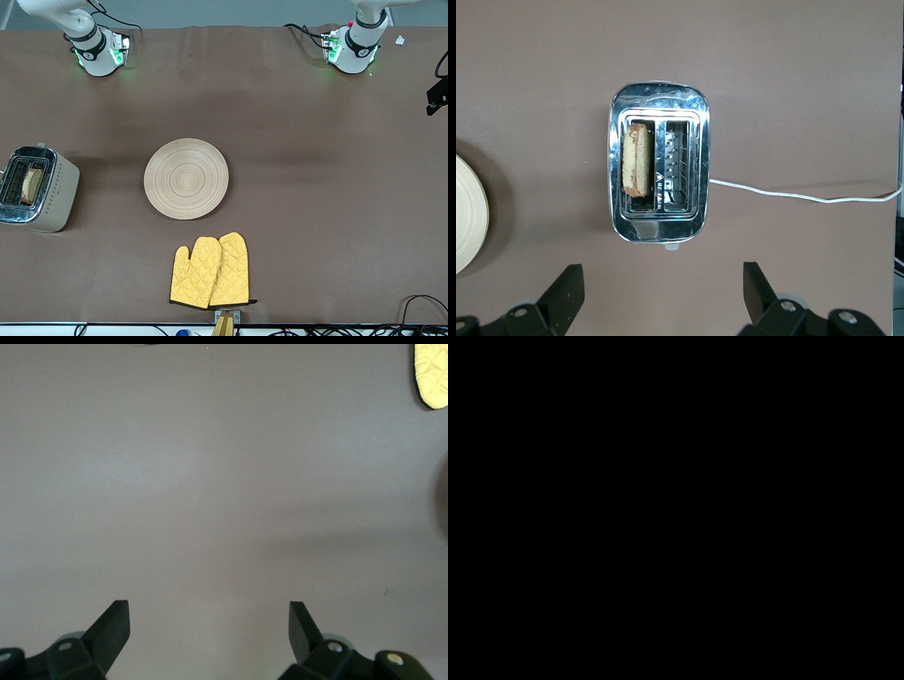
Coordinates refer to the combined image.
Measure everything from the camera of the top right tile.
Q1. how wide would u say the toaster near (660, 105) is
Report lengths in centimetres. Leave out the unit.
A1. 15.5

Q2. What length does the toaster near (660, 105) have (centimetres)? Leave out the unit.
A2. 24.7

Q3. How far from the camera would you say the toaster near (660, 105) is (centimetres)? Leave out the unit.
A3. 39.9

